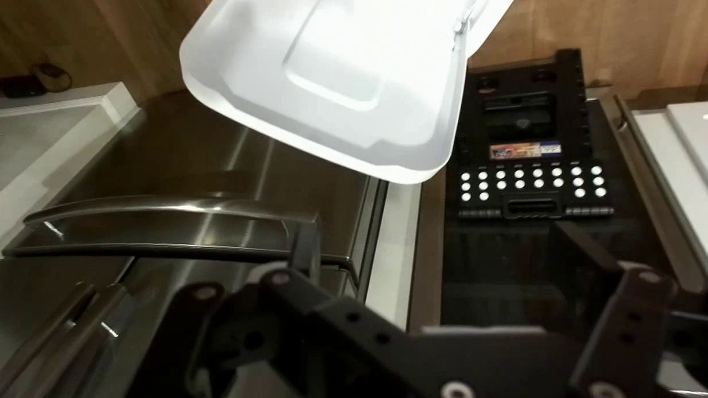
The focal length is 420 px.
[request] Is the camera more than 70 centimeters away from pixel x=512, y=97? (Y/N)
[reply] Y
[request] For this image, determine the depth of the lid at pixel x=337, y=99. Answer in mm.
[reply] 423 millimeters.
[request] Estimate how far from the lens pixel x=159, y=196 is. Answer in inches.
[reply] Depth: 34.1 inches.
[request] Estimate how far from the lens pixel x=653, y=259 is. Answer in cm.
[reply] Pixel x=653, y=259 sits about 72.5 centimeters away.
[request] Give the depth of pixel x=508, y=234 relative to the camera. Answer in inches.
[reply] Pixel x=508, y=234 sits about 32.5 inches away.
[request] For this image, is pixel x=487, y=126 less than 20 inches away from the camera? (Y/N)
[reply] N
